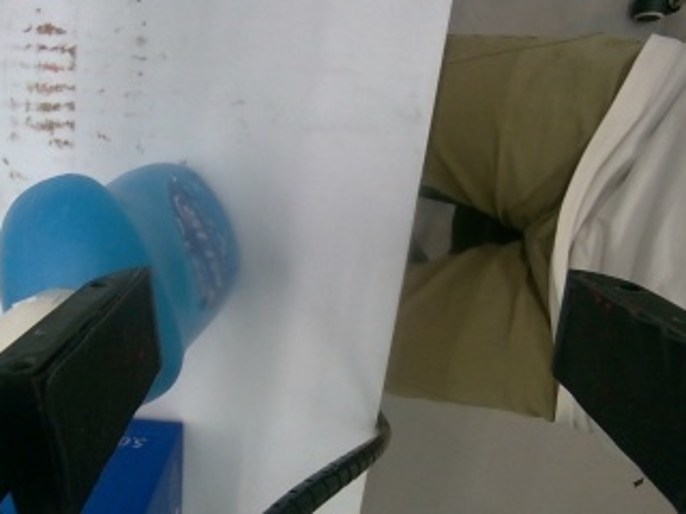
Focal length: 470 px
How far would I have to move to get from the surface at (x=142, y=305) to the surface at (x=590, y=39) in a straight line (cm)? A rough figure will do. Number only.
46
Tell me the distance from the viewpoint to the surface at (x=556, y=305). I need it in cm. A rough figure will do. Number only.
41
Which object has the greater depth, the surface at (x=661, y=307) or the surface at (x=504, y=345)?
surface at (x=504, y=345)
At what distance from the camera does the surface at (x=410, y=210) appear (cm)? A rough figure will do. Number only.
31
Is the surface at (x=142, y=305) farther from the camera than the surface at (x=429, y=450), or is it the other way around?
surface at (x=429, y=450)
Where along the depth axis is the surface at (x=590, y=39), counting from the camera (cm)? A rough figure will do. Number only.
42
